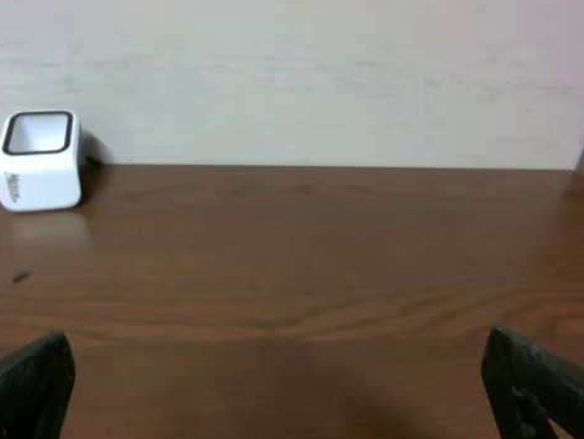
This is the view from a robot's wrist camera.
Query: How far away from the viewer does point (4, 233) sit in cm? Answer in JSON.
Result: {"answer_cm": 41.7}
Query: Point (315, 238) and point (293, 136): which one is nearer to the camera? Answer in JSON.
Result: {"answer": "point (315, 238)"}
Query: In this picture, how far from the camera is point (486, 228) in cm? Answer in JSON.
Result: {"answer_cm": 49.4}
